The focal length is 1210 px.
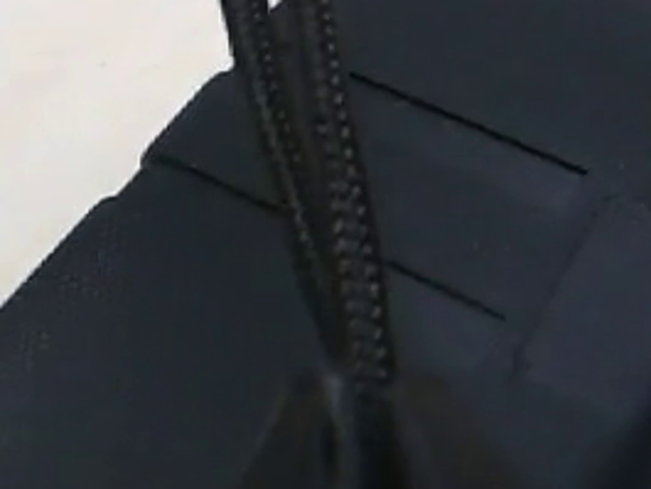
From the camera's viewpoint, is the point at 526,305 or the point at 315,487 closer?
the point at 315,487

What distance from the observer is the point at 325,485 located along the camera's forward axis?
0.09m

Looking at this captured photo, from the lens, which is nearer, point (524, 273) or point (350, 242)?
point (350, 242)

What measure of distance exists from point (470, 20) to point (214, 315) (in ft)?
0.29

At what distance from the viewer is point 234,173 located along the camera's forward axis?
0.23m

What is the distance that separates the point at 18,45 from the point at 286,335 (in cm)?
17.5

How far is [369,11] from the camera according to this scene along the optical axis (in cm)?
25.6

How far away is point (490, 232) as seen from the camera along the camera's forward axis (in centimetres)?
22.0

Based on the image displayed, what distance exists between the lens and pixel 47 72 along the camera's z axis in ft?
1.10

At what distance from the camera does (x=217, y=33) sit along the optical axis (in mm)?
345

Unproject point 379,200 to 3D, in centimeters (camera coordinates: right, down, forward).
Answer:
(1.0, -0.8, 22.5)

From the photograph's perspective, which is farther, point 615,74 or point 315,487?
point 615,74

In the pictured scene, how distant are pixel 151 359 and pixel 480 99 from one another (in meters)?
0.09

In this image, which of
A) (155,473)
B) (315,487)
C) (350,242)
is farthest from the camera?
(155,473)

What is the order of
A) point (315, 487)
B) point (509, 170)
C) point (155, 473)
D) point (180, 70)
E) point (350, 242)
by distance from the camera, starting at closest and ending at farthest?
1. point (315, 487)
2. point (350, 242)
3. point (155, 473)
4. point (509, 170)
5. point (180, 70)

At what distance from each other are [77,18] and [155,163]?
13.5 cm

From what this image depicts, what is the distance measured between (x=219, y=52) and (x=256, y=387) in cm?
16.0

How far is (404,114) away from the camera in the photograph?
23.8 cm

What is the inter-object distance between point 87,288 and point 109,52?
14.3 centimetres

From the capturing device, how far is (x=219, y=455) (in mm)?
193

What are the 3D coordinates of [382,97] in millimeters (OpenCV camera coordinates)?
(11, -30, 242)

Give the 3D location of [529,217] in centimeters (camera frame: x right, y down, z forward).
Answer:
(3.8, -0.5, 22.2)

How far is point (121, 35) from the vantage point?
0.34 metres
